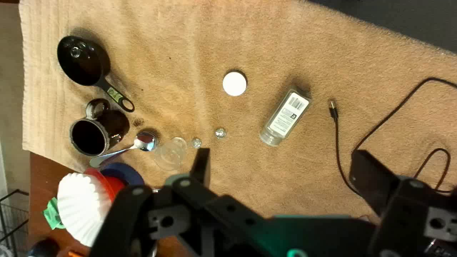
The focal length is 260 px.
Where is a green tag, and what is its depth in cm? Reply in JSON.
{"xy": [116, 95], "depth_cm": 48.7}
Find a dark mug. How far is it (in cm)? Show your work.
Pixel: (99, 130)
Edges: (79, 151), (114, 110)
Size in the image = sqrt((114 - 79)^2 + (151 - 110)^2) = 54 px
Physical size: about 9.9 cm
Depth = focal length * physical size / size in the image = 260 * 9.9 / 54 = 47.7 cm
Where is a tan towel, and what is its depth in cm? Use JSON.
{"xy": [175, 42], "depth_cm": 46.3}
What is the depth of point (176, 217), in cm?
11.5
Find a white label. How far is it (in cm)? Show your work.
Pixel: (295, 104)
Edges: (276, 132), (301, 96)
Size in the image = sqrt((301 - 276)^2 + (132 - 96)^2) = 44 px
Physical size: about 7.1 cm
Depth = focal length * physical size / size in the image = 260 * 7.1 / 44 = 42.0 cm
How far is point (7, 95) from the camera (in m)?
1.59
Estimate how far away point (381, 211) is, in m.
0.13
